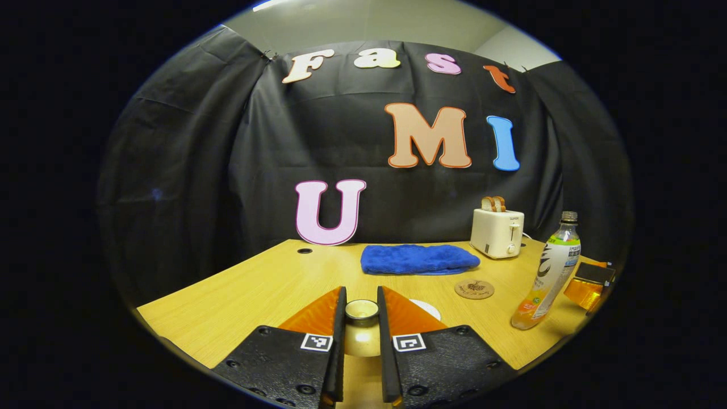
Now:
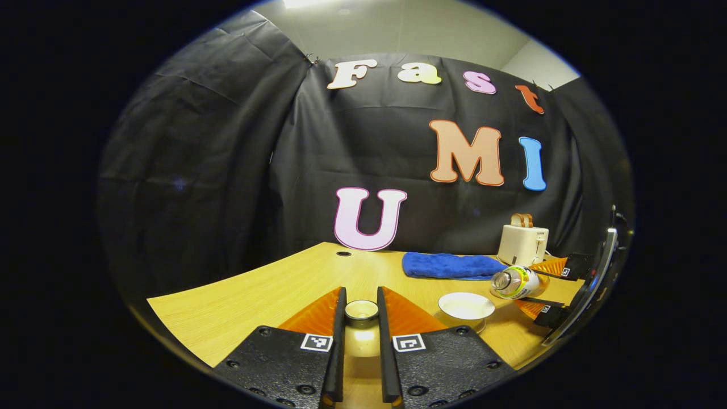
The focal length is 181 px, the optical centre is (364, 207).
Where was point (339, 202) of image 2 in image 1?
[298, 197]
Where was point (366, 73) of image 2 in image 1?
[321, 63]
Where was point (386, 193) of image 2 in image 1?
[345, 184]
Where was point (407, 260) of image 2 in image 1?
[365, 255]
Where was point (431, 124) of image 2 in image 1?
[387, 107]
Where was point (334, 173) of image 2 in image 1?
[292, 168]
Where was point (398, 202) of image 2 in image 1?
[357, 192]
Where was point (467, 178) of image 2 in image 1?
[429, 162]
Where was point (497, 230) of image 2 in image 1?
[468, 214]
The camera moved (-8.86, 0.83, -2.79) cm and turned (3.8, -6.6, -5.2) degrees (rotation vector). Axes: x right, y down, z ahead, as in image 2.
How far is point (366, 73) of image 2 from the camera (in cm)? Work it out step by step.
In image 1: (321, 63)
Lens distortion: too large to triangulate
Depth by eye ≈ 82.1 cm
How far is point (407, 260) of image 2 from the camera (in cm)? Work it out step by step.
In image 1: (365, 255)
Lens distortion: too large to triangulate
Depth by eye ≈ 54.5 cm
